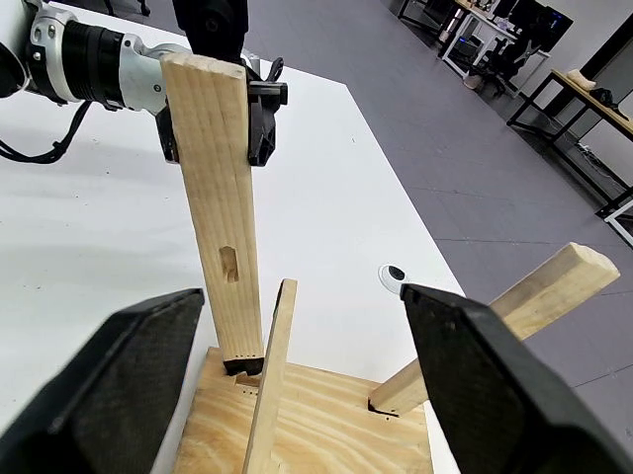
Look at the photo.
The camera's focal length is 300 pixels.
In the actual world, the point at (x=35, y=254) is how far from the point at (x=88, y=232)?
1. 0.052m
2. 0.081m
1.
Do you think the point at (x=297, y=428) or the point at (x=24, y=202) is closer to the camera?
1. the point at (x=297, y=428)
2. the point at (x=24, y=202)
1.
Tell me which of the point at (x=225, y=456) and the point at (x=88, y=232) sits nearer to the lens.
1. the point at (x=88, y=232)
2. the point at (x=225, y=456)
2.
